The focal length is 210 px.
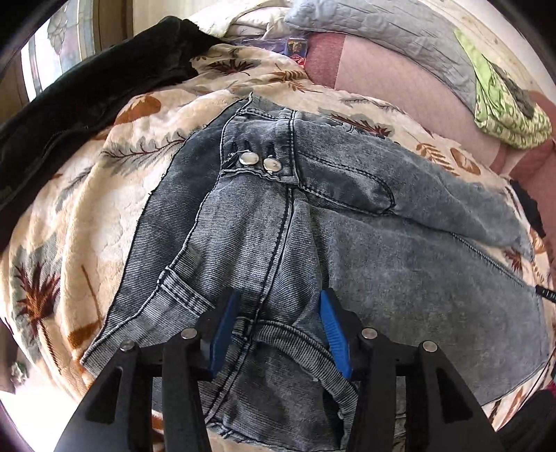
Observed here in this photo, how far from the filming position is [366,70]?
1.316 ft

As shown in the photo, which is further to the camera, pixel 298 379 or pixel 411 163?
pixel 411 163

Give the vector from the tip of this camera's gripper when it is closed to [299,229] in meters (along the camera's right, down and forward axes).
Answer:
(0.014, -0.041, 0.008)

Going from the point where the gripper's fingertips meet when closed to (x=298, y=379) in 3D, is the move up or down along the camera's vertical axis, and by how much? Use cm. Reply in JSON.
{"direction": "down", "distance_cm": 3.4}

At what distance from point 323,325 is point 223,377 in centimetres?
5.6

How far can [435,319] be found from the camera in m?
0.121

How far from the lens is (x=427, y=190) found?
0.530 feet

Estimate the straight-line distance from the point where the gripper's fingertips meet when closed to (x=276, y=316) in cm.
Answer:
2.4

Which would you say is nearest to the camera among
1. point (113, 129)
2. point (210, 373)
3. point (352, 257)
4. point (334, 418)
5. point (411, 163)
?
point (210, 373)

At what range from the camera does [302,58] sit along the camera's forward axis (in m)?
0.439

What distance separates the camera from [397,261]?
0.484 ft

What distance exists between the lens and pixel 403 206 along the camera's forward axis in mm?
171

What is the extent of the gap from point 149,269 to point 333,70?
613mm

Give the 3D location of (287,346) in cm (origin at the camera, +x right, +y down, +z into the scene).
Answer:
(0.5, 5.2, 9.5)

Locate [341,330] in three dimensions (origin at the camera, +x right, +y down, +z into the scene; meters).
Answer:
(0.026, 0.037, 0.079)

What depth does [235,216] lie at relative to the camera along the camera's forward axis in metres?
0.139

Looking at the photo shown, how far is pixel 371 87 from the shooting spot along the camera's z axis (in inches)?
16.88

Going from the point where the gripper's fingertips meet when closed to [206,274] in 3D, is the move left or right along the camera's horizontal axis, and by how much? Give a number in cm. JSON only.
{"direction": "left", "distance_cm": 4.0}

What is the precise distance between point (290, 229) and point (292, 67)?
1.719 feet

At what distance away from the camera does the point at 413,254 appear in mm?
156

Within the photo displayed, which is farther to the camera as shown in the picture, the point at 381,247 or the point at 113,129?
the point at 113,129

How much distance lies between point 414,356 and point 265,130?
19.2 cm

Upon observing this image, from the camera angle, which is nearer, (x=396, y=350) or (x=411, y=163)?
(x=396, y=350)

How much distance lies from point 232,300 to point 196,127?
20.3 cm

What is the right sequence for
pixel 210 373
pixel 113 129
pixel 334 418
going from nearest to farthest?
pixel 210 373, pixel 334 418, pixel 113 129

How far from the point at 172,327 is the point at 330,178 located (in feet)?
0.518

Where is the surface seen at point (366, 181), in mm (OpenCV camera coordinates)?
(75, -48, 164)
